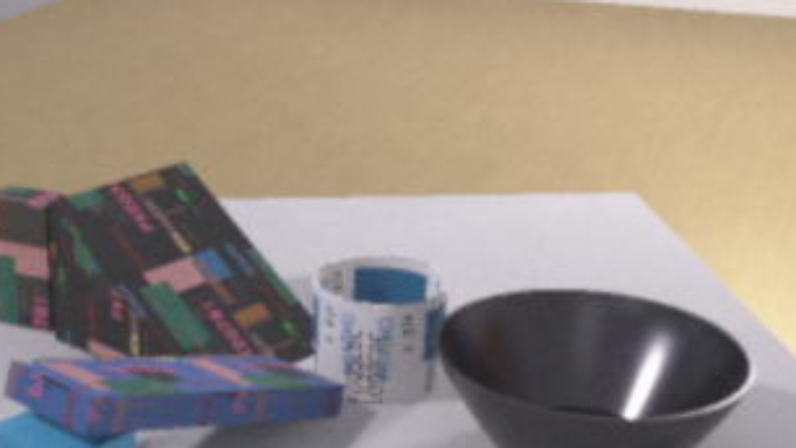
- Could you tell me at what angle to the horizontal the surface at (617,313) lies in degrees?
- approximately 64 degrees
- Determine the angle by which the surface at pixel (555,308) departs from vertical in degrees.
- approximately 25 degrees
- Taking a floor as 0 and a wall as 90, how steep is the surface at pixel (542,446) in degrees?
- approximately 57 degrees
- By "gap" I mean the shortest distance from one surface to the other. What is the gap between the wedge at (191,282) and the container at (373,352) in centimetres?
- approximately 0.8 cm
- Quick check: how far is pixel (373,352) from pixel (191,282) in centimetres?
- approximately 9.8 cm
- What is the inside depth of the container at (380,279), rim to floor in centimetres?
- approximately 4.3 cm
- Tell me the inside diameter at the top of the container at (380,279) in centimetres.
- approximately 5.5 cm
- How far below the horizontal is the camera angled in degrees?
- approximately 20 degrees
